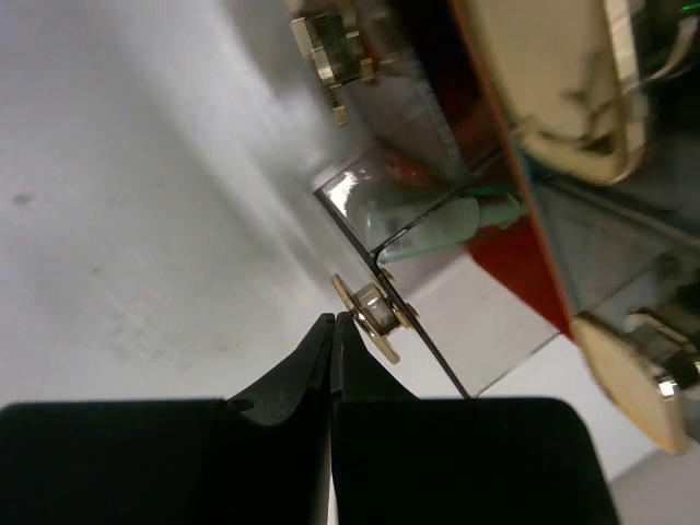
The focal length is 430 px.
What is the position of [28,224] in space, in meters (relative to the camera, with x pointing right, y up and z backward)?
(-0.110, 0.014, -0.145)

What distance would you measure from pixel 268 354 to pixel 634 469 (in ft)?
1.266

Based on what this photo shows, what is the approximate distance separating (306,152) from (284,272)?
0.170ft

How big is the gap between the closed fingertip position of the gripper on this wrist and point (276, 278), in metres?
0.047

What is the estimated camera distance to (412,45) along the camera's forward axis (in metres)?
0.090

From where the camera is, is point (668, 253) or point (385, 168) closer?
point (668, 253)

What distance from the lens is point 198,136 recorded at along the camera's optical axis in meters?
0.150

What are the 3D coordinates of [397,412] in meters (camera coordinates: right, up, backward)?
(0.003, -0.011, -0.033)

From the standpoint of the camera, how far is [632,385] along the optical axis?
0.094 metres

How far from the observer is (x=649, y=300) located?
9.3 cm

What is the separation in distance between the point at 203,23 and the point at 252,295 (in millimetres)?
102

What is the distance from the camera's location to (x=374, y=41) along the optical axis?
10.3cm

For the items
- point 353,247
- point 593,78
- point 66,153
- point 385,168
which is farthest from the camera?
point 353,247

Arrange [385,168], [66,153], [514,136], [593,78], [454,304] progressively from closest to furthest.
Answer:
[593,78] < [514,136] < [66,153] < [385,168] < [454,304]

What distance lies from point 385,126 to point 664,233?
0.306 feet

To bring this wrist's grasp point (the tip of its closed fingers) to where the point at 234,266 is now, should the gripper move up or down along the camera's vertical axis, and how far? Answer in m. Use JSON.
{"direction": "up", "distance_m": 0.019}

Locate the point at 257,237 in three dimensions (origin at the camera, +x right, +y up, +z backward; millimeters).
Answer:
(-38, 11, -174)

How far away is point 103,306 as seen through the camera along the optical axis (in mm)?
166

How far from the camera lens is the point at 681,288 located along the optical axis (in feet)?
0.266

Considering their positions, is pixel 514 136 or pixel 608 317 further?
pixel 608 317

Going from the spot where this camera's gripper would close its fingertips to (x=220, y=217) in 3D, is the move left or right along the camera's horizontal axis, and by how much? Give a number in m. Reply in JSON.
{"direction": "left", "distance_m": 0.045}

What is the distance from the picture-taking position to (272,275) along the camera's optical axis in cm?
18.4

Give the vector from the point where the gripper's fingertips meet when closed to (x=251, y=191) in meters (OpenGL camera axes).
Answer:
(-0.033, 0.047, -0.016)

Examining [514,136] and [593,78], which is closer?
[593,78]

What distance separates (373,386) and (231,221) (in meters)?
0.107

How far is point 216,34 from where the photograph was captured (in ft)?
0.453

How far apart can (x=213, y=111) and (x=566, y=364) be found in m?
0.263
